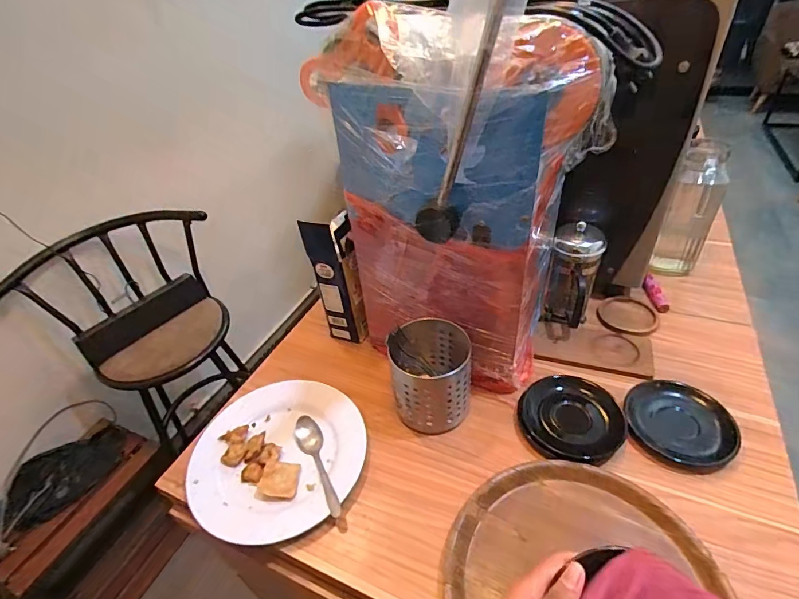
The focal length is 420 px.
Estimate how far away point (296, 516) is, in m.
0.609
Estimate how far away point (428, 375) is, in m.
0.585
